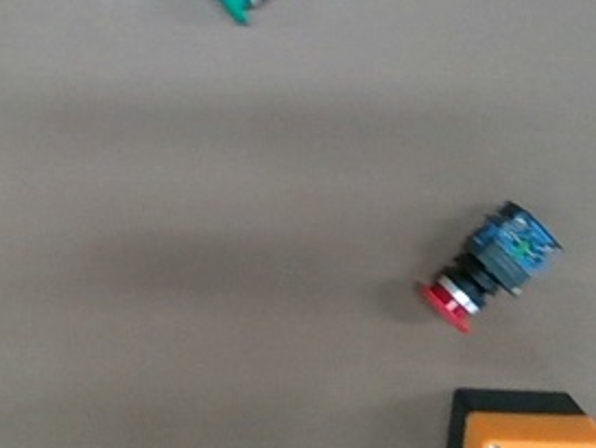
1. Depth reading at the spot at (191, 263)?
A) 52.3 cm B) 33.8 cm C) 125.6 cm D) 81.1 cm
A
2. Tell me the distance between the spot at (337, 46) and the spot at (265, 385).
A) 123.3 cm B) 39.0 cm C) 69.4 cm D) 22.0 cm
D
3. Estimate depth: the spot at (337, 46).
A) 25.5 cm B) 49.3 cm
B
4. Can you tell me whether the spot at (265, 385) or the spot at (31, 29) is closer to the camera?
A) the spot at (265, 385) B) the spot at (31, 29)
B
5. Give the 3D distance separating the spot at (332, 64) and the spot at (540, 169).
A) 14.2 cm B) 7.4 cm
A
